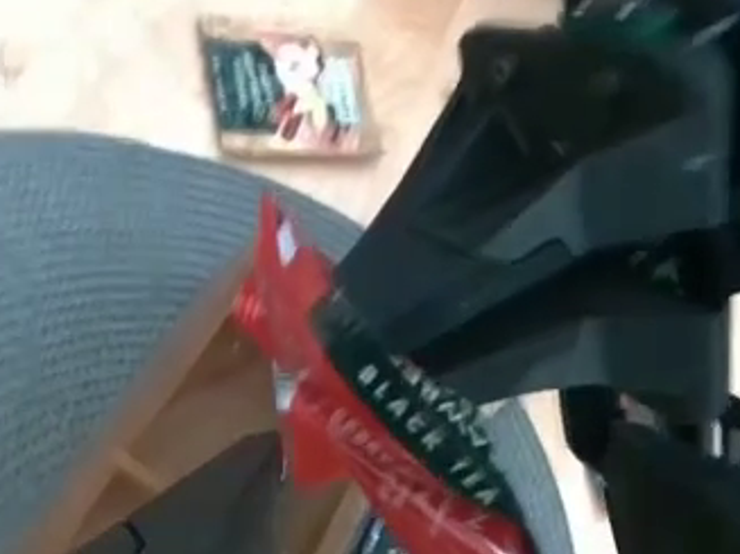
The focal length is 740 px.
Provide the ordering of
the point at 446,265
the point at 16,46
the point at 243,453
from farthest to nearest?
the point at 16,46
the point at 446,265
the point at 243,453

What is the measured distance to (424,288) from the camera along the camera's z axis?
12.0 centimetres

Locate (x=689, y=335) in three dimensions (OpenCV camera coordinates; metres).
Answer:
(0.060, 0.011, 0.136)

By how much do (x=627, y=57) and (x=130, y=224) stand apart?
18.9cm

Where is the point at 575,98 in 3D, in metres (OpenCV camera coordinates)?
(0.036, -0.031, 0.131)

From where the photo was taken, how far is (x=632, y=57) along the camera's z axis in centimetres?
12.1

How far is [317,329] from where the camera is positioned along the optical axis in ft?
0.352

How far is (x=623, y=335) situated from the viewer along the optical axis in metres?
0.136

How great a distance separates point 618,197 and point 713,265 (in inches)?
1.04

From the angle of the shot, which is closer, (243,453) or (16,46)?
(243,453)

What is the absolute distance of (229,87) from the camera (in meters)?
0.297

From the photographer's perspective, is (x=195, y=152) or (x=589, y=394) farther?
(x=195, y=152)

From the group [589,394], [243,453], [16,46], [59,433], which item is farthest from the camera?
[16,46]

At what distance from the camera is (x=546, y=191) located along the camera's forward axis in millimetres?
121

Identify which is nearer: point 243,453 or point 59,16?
point 243,453

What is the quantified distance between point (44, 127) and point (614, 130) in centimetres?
20.4

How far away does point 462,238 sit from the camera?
12.3cm

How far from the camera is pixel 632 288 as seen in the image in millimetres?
137

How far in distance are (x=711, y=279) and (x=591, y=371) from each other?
0.028m

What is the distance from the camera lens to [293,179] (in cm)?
30.1

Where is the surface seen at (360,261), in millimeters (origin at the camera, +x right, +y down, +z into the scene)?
(-2, -3, 130)

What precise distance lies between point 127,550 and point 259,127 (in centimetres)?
24.8

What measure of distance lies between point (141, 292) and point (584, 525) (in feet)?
0.720
